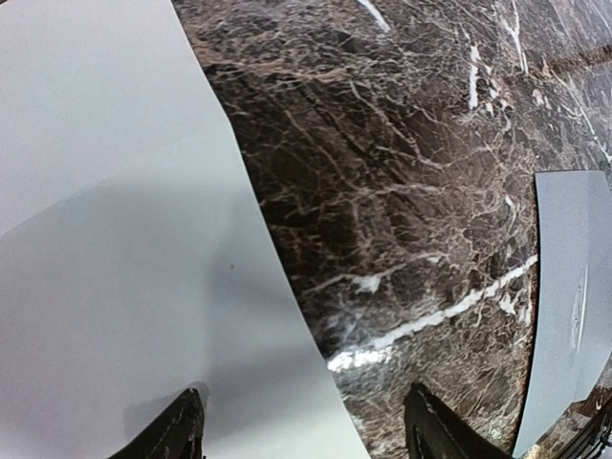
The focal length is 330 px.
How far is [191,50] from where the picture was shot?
0.088m

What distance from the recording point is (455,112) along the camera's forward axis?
0.421 ft

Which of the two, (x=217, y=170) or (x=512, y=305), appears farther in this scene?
(x=512, y=305)

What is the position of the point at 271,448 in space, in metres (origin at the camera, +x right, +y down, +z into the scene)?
(-0.010, 0.081, 0.104)

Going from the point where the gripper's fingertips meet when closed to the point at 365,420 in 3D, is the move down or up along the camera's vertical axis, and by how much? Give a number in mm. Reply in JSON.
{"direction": "down", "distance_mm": 25}

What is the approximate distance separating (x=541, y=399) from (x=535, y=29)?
10.73 inches

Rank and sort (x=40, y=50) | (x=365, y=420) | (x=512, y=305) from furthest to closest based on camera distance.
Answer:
(x=512, y=305)
(x=365, y=420)
(x=40, y=50)

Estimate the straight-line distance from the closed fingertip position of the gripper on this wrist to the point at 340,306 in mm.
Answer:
36

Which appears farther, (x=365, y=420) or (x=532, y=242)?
(x=532, y=242)

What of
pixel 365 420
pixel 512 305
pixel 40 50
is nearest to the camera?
pixel 40 50

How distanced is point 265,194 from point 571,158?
0.743ft

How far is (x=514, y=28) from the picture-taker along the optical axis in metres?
0.150

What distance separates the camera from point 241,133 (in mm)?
96

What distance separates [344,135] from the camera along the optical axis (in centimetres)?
10.9

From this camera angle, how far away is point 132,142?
0.084 m

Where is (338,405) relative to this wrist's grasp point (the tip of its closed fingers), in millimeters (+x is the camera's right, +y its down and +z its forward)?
(13, 13, 22)

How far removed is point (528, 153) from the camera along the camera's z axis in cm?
15.2

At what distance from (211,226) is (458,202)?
10.2 cm

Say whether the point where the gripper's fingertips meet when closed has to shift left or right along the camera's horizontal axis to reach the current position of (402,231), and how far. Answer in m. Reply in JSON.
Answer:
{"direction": "right", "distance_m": 0.037}

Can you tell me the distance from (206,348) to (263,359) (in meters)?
0.020

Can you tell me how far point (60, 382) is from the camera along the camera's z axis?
76mm

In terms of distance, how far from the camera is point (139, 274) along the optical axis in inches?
3.37

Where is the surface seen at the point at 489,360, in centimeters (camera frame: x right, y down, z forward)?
(10.3, 7.0, 14.8)

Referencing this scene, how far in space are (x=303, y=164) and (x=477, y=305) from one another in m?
0.108

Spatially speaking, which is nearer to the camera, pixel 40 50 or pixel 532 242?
pixel 40 50

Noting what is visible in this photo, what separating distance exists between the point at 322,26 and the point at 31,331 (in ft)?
0.463

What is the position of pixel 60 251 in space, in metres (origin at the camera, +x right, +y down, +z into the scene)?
(-0.067, 0.006, 0.077)
